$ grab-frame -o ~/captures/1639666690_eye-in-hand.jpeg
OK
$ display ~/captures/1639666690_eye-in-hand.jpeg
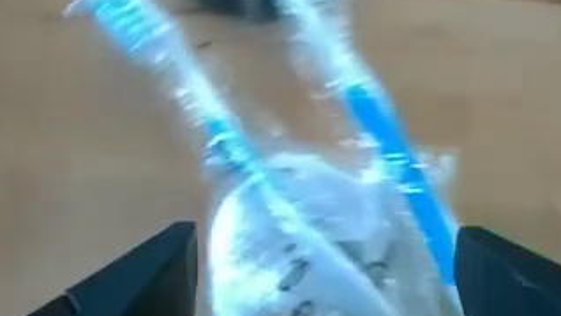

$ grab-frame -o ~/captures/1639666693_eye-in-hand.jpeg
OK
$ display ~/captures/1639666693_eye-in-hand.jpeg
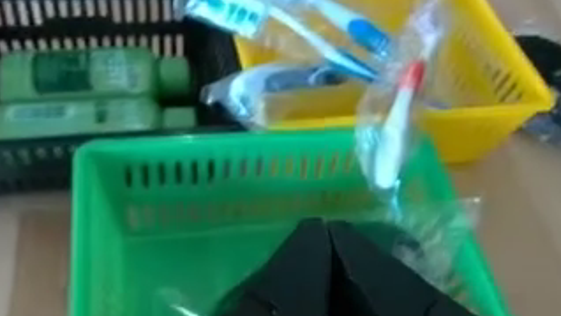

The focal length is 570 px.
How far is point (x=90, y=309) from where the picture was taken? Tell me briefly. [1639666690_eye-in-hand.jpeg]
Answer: Its depth is about 7.0 cm.
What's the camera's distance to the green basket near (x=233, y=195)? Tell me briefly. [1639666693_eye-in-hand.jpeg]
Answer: 26.5 cm from the camera.
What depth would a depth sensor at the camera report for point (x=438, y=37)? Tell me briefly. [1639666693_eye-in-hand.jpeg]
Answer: The depth is 29.8 cm.
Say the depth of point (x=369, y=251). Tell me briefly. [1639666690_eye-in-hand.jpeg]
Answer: Depth: 18.1 cm.
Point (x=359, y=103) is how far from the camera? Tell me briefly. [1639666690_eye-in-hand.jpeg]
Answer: I'd estimate 18.9 cm.
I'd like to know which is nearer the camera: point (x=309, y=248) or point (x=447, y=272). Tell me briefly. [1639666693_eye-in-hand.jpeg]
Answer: Point (x=309, y=248) is nearer.
